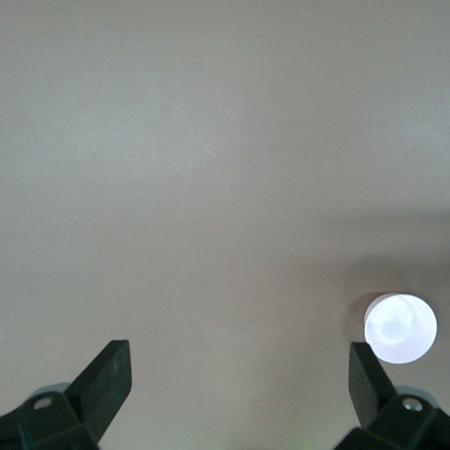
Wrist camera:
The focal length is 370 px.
Operator: What's the actual width across the pink bowl at (400, 327) (centimetres)? Use a full sentence.
Robot: The real width of the pink bowl at (400, 327) is roughly 11.7 cm.
Operator: Range to the pink bowl at (400, 327) (centimetres)? Use a full sentence.
Robot: The camera is separated from the pink bowl at (400, 327) by 63.1 cm.
